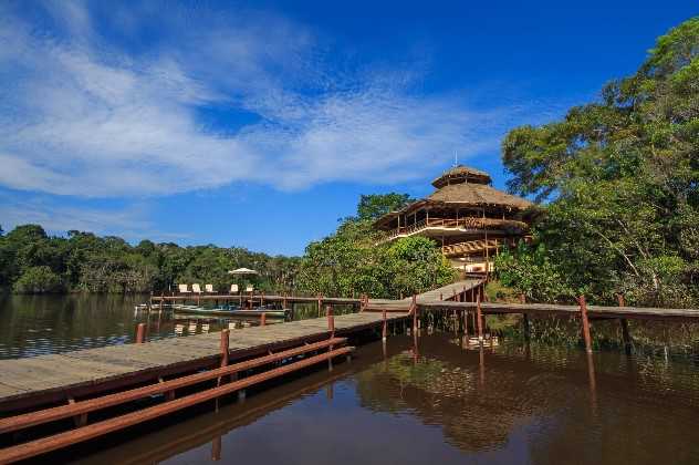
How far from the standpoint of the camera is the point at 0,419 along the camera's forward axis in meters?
5.72

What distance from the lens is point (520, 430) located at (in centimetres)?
801

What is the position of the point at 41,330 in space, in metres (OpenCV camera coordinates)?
(-16.79, 5.34, 22.05)

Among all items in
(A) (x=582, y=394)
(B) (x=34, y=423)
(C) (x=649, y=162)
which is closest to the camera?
(B) (x=34, y=423)

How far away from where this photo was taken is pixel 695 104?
1809cm

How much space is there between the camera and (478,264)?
31.0 metres

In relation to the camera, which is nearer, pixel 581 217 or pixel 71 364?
pixel 71 364

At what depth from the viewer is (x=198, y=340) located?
36.9ft

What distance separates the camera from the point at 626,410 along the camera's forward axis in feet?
29.6

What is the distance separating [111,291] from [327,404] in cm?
6311

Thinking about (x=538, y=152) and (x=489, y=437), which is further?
(x=538, y=152)

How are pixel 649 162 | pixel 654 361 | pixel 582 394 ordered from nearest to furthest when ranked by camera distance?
pixel 582 394 < pixel 654 361 < pixel 649 162

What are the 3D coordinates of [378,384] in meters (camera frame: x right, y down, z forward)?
(0.82, 4.27, 11.34)

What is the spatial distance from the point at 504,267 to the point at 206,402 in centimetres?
2265

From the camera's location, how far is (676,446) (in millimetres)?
7121

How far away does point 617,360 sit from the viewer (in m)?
13.9

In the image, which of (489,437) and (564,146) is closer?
(489,437)

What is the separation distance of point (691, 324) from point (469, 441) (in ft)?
51.4

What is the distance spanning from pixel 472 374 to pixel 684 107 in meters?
16.6

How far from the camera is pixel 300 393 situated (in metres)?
10.6

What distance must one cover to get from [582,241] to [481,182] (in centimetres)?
2017

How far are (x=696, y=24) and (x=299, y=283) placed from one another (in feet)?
98.2

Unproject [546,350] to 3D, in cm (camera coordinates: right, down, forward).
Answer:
(768, 458, 1573)
